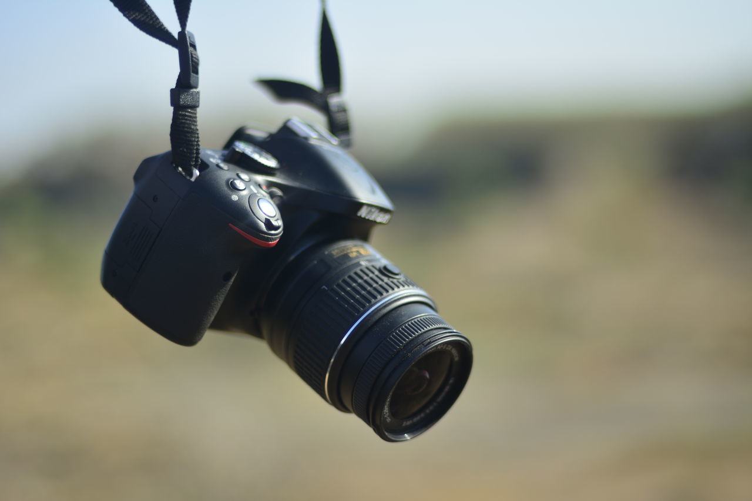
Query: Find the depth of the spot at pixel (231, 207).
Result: Approx. 43 cm
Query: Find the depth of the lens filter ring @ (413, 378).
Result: Approx. 47 cm
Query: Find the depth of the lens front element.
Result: Approx. 48 cm
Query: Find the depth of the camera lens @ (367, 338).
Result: Approx. 45 cm
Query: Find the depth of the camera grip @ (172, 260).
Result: Approx. 43 cm
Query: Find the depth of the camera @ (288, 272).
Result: Approx. 48 cm
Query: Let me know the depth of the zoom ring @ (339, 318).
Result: Approx. 46 cm
